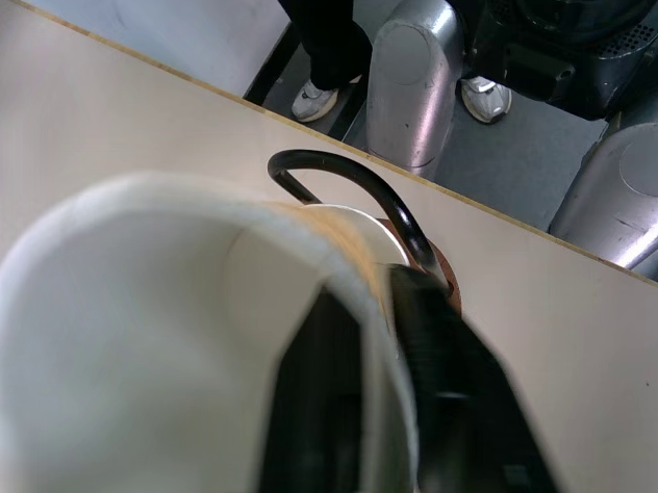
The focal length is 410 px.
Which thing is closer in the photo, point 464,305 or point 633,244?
point 464,305

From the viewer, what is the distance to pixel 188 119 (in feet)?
1.011

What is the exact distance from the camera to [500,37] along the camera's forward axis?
32.6cm

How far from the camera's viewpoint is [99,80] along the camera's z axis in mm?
343

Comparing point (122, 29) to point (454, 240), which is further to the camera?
point (122, 29)

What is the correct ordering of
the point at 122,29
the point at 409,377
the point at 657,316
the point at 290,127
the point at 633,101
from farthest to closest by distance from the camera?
the point at 122,29 > the point at 633,101 > the point at 290,127 > the point at 657,316 > the point at 409,377

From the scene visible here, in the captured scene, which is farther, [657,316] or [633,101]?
[633,101]

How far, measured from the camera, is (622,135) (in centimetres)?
35.2

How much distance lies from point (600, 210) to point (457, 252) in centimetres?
24.0

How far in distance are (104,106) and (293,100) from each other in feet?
2.427

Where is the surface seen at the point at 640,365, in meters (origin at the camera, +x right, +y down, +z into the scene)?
(0.155, 0.059, 0.202)

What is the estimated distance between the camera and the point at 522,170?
3.012 feet

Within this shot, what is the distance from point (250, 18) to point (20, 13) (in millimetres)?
579

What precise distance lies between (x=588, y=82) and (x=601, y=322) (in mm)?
221

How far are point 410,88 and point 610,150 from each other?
0.190 metres

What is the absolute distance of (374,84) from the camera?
0.437 metres

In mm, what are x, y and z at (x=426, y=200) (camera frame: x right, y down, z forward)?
(59, -28, 248)

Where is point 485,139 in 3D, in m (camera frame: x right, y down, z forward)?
(0.364, -0.248, 0.952)

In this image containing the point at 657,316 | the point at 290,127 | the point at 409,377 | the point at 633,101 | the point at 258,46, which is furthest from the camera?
the point at 258,46

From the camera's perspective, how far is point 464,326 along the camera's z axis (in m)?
0.070

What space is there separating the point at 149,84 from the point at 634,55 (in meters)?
0.376

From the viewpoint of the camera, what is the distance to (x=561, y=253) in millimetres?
224

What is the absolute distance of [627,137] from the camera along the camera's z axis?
0.349 metres
